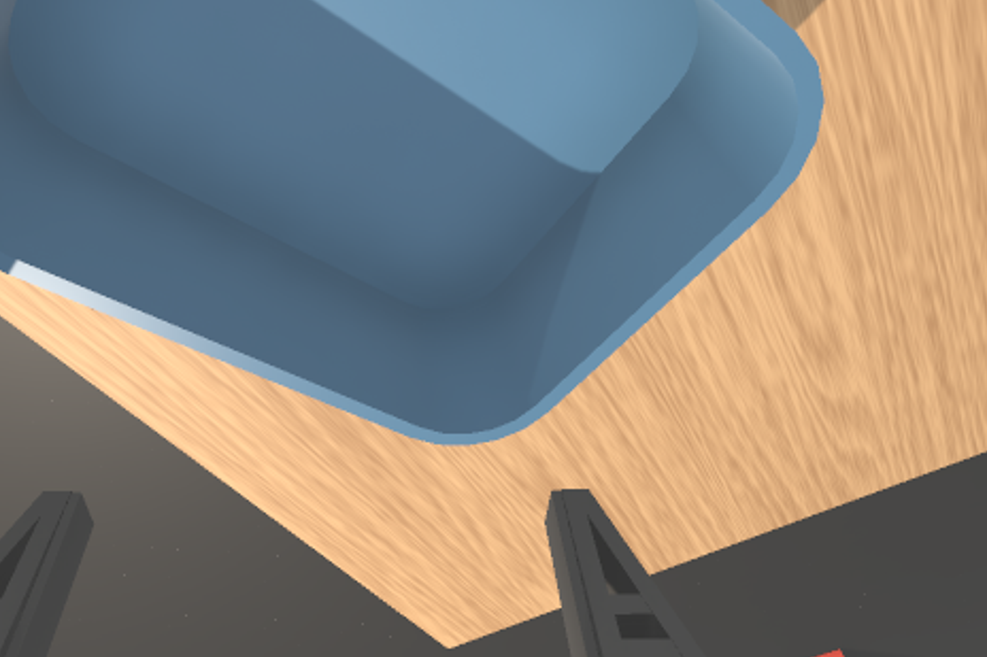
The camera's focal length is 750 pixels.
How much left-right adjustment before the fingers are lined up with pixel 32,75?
0.104 meters left

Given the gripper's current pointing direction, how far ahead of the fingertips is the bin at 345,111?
0.182 meters

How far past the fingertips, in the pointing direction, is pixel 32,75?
0.176 meters

